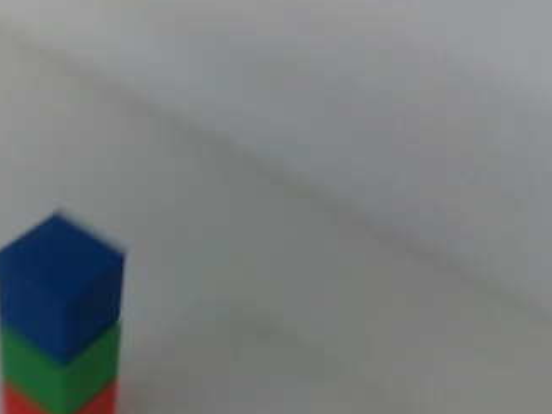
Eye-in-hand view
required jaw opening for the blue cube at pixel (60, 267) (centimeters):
7.3
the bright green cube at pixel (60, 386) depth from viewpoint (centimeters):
42.5
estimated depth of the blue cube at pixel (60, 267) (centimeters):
39.7
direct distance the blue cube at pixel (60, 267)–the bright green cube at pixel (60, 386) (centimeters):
7.1
